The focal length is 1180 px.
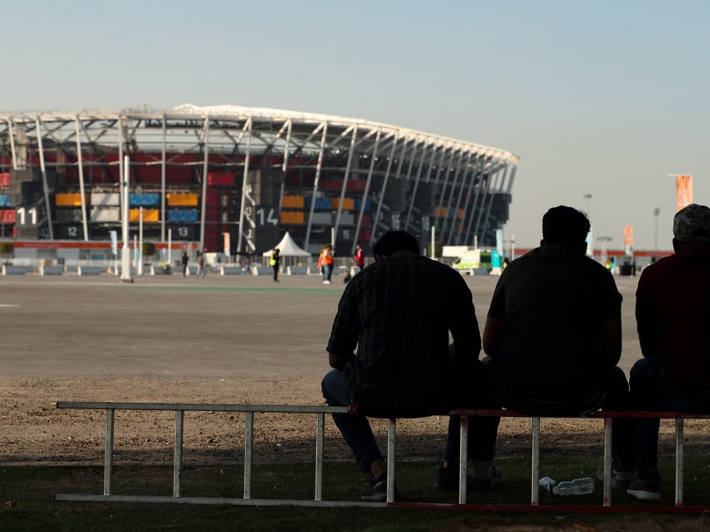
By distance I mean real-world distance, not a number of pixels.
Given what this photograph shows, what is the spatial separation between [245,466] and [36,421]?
345cm

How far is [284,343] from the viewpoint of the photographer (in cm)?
1644

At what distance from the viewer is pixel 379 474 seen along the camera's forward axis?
5627 millimetres

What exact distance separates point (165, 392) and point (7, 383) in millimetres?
1690

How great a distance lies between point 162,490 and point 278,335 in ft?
40.2

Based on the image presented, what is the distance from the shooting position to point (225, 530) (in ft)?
16.0

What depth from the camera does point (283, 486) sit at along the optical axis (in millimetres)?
5983

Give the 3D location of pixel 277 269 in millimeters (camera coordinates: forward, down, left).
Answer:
(55607, 176, 3676)

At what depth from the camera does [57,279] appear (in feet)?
177

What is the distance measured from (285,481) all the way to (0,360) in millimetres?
7842

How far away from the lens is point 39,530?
4902 millimetres

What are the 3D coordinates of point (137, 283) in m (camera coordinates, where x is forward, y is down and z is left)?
(48.24, 0.70, 8.94)

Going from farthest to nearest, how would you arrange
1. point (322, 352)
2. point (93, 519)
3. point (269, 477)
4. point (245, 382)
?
point (322, 352), point (245, 382), point (269, 477), point (93, 519)

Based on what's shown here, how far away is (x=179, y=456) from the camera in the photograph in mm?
5523

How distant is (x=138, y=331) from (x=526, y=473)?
41.9ft

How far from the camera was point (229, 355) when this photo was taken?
1435 centimetres

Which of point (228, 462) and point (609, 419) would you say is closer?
point (609, 419)

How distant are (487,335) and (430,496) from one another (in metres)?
0.83

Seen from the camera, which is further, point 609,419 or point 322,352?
point 322,352

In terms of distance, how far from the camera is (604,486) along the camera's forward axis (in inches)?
214

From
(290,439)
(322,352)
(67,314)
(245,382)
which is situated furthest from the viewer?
(67,314)

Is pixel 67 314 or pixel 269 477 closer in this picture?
pixel 269 477

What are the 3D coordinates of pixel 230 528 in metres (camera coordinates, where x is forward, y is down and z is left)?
(4.93, 1.10, 0.52)
